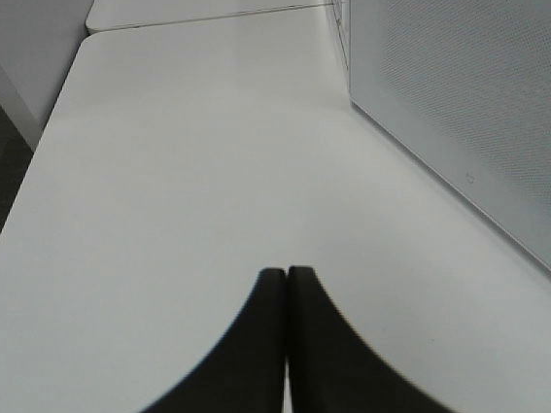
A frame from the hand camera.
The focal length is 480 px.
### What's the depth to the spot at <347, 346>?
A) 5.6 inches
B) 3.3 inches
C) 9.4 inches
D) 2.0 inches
B

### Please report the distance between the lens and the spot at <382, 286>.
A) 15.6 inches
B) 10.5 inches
A

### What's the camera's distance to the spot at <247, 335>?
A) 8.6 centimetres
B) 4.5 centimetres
A

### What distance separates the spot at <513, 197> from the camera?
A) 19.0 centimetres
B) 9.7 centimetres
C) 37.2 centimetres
C

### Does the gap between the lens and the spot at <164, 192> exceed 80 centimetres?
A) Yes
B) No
B

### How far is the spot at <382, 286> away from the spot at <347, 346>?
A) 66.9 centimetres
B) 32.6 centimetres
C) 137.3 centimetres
B

